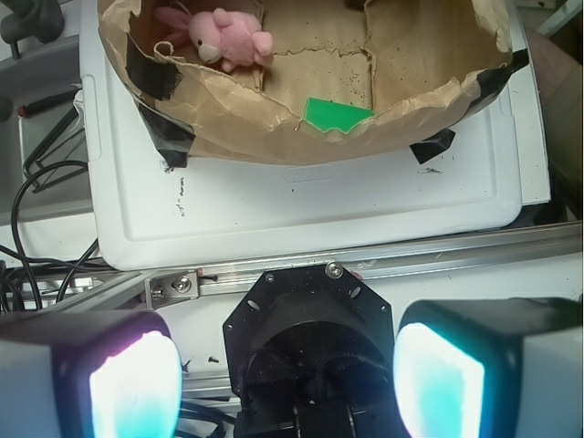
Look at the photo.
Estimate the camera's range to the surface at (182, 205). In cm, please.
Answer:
The depth is 27.7 cm.
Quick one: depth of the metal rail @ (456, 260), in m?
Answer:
Roughly 0.278 m.
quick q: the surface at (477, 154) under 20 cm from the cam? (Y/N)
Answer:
N
